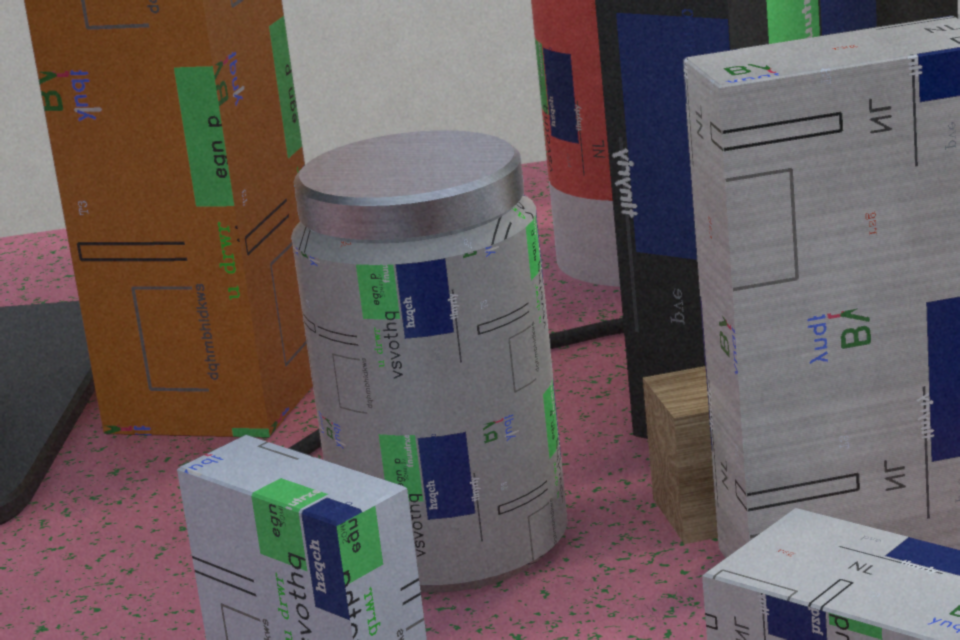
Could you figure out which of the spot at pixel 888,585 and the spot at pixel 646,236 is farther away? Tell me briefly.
the spot at pixel 646,236
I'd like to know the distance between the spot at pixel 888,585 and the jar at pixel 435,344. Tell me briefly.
Somewhere around 16.0 cm.
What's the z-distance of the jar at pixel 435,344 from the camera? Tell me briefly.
67.3 cm from the camera.
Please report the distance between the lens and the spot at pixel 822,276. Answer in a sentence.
It's 65.0 cm away.
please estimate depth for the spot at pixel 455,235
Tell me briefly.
Looks like 66.8 cm.
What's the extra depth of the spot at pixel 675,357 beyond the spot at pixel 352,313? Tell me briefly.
Roughly 10.8 cm.
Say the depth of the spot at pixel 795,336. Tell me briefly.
Looks like 65.5 cm.
